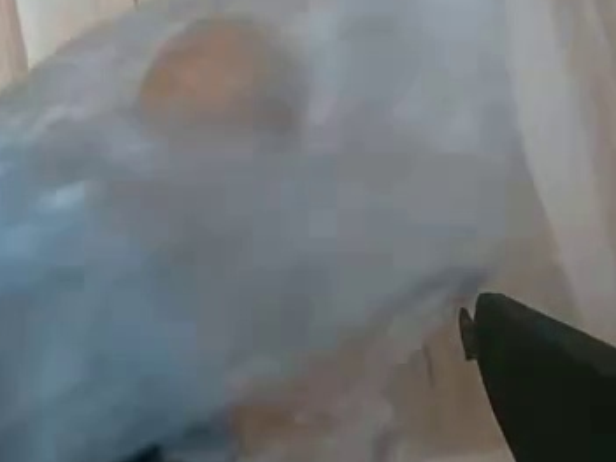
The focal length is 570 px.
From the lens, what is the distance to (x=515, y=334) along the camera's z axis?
0.093 meters

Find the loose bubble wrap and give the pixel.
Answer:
(248, 253)

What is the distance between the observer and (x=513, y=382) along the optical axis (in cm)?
9.3

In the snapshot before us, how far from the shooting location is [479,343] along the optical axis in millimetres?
107

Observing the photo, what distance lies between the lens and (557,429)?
0.270 feet

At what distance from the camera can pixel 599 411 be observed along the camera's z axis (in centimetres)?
7.3
